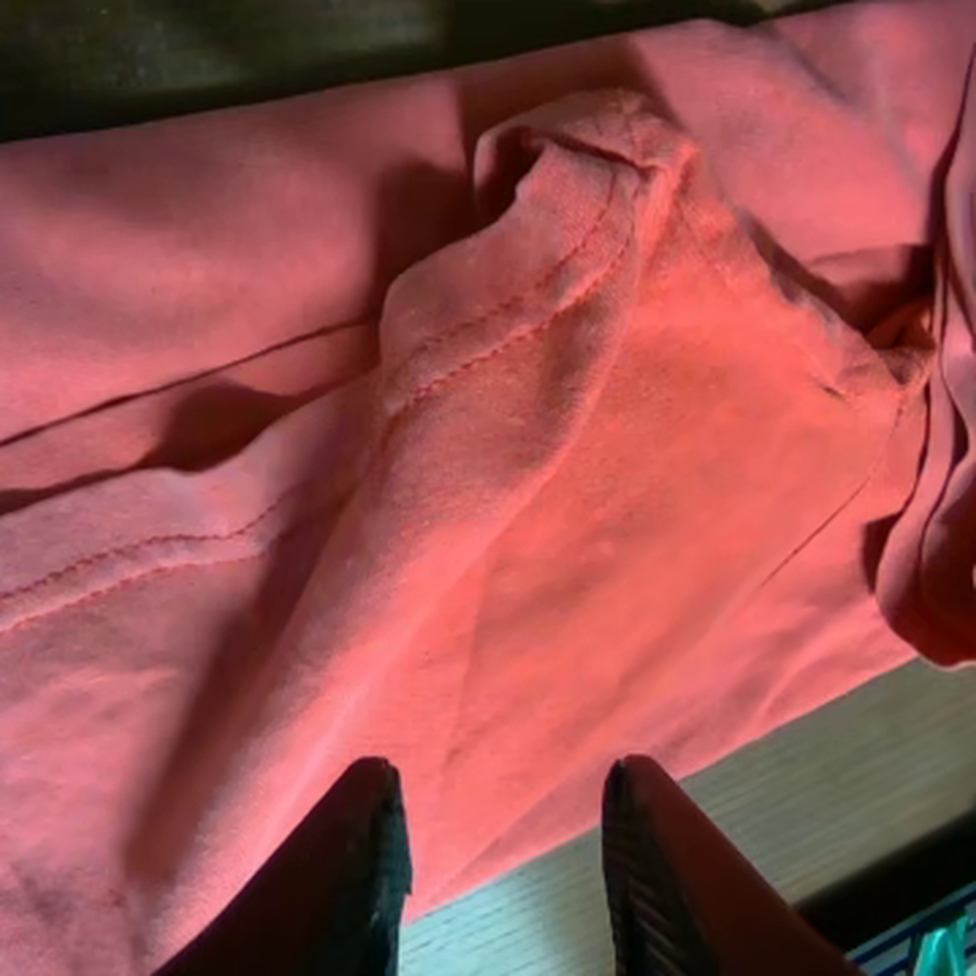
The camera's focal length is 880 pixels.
1. Along the tool's pointing axis, how far past the tip is the red fabric at pixel <231, 448>?
Approximately 7.2 centimeters
2. in the cam frame, jaws up or down toward the red fabric at pixel <231, 448>
Up
3. Should the end effector go left or right so it's aligned with the red fabric at pixel <231, 448>?
Left
